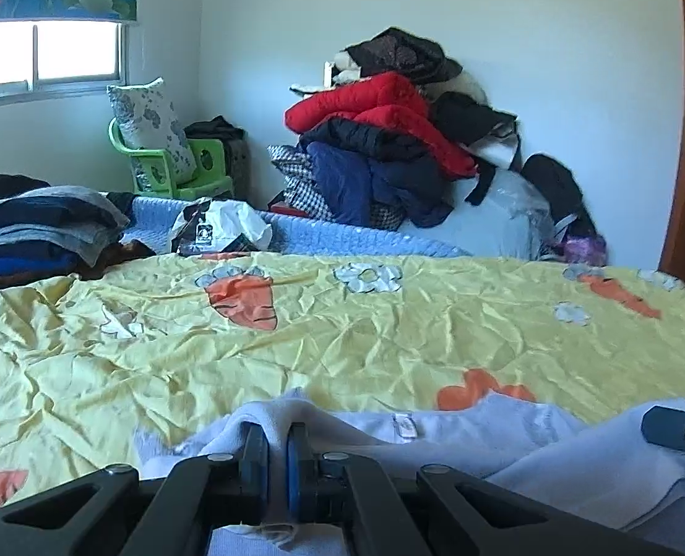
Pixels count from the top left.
Input: Is pixel (x=656, y=369) less than 0.66 feet out from the lens? (yes/no)
Output: no
Input: Let me know the depth of pixel (x=150, y=158). Use feet.
Output: 6.1 feet
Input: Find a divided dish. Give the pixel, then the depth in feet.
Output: I don't see the divided dish anywhere in the frame.
